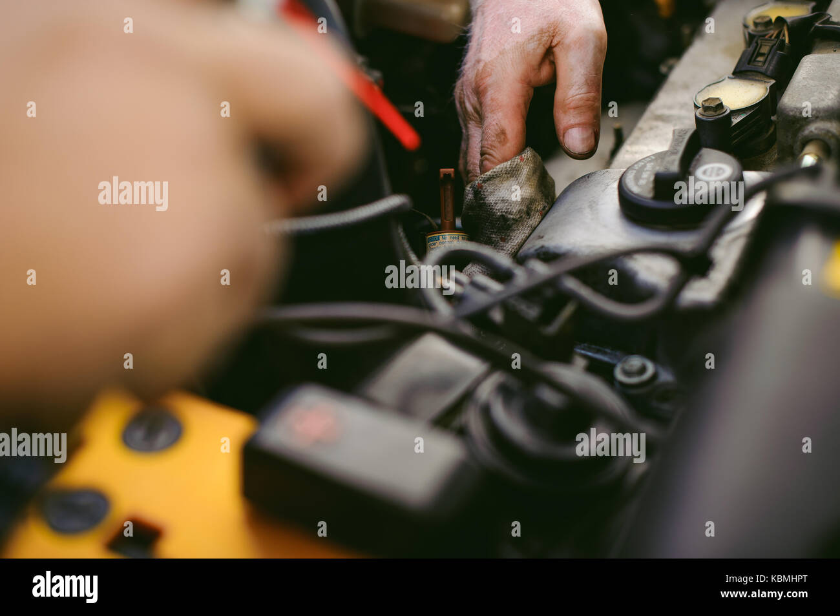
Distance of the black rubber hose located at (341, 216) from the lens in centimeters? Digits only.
55
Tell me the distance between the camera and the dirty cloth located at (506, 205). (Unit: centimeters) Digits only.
72
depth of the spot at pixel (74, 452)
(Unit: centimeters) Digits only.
51
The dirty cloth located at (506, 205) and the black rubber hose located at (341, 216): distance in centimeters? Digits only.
20
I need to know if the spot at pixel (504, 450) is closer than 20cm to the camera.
no
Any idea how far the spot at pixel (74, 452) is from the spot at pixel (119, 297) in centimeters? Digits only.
10
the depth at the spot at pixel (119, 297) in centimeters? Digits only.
46
